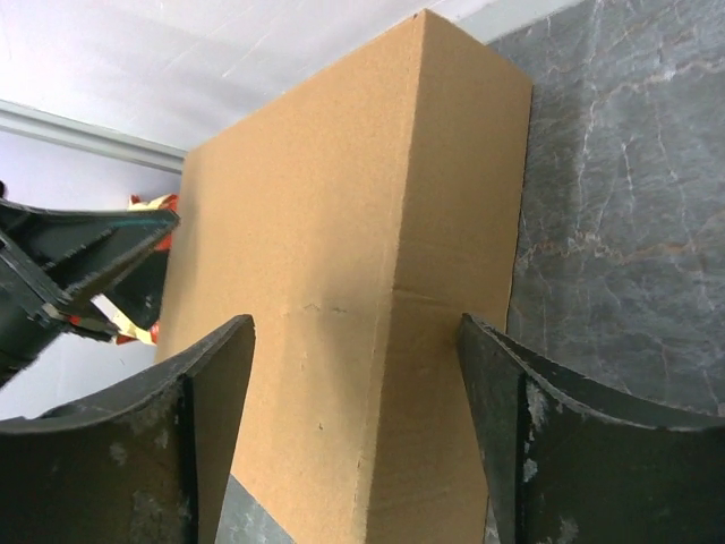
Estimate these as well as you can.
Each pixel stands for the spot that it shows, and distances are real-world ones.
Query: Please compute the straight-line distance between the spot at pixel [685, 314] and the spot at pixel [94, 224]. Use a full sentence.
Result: The distance separating the spot at pixel [685, 314] and the spot at pixel [94, 224] is roughly 30.8 cm.
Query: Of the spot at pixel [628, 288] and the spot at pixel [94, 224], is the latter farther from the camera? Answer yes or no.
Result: Yes
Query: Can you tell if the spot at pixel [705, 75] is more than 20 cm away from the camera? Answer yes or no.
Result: No
